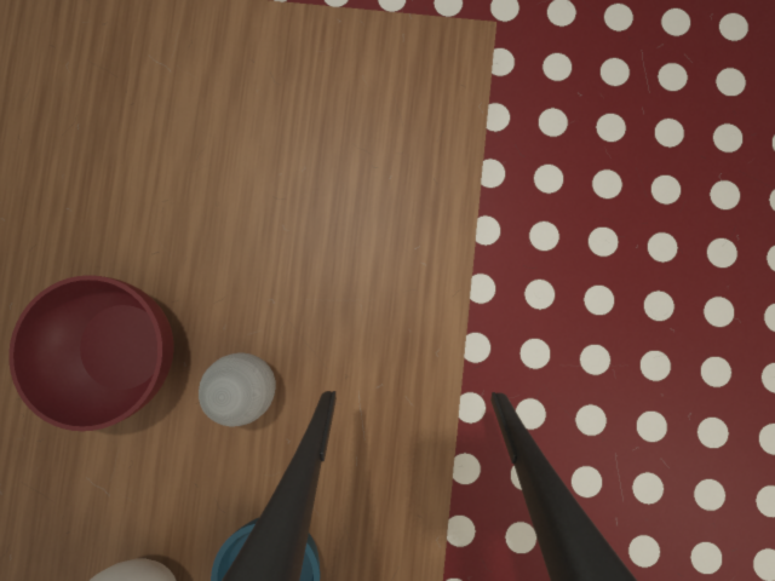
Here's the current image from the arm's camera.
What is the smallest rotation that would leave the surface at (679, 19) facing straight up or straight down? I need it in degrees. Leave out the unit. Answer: 0
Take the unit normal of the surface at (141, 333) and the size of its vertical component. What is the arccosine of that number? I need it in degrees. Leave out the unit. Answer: 0
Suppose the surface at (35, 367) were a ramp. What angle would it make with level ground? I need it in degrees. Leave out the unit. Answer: 74
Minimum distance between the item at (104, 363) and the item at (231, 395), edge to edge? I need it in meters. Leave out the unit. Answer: 0.021
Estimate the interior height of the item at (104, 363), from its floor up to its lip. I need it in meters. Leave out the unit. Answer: 0.026
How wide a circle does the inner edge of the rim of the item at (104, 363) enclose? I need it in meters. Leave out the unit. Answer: 0.079
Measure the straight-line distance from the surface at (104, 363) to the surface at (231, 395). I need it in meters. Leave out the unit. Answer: 0.103
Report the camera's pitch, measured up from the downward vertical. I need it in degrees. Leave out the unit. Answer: 3
